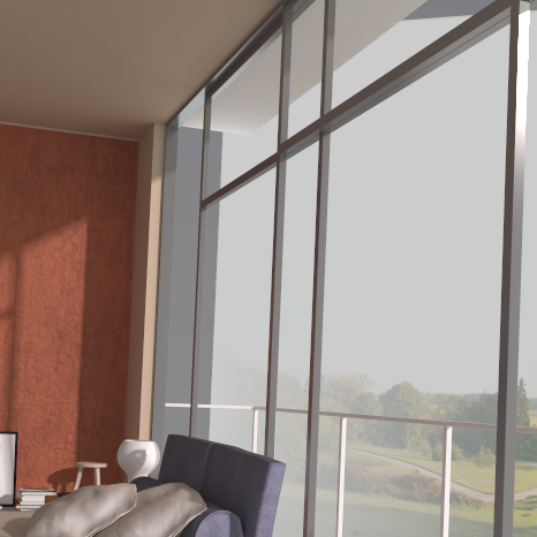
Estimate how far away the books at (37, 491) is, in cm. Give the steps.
Edge pixels: (17, 492), (56, 491)
Real span ≈ 28.6 cm
Apparent span = sqrt((56 - 17)^2 + (492 - 491)^2) = 39 px
Focal length ≈ 1020 px
Depth = focal length * real span / apparent span = 1020 * 28.6 / 39 = 748.0 cm
